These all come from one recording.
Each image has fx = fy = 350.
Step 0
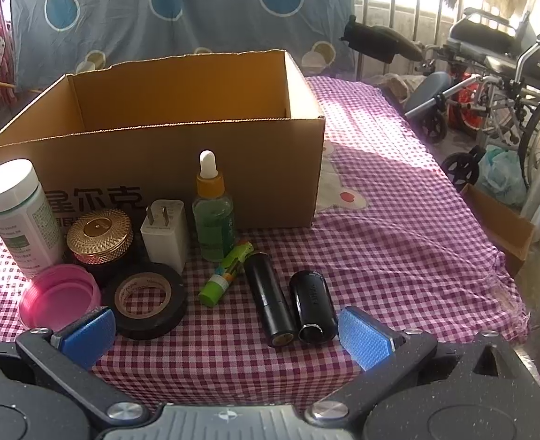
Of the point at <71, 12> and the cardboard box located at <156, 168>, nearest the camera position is the cardboard box located at <156, 168>.
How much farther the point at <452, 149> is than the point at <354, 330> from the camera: 126.9 cm.
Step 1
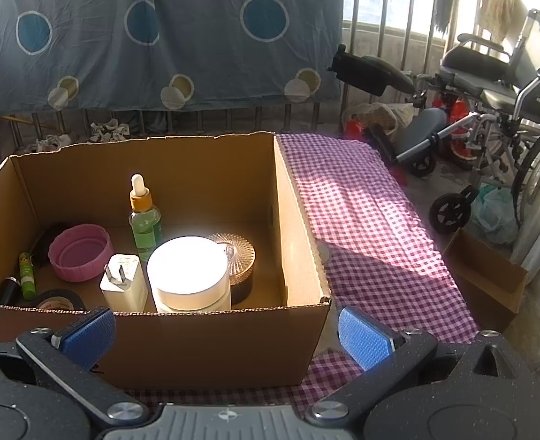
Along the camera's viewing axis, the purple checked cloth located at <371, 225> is 41.6 cm out.
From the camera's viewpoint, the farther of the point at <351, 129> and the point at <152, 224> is the point at <351, 129>.
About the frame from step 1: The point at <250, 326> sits 18.6 cm from the camera.
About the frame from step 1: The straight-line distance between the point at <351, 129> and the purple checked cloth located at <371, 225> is 103.1 cm.
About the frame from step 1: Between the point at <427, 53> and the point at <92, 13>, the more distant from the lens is the point at <427, 53>.
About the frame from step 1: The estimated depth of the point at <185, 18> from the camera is 127.4 cm.
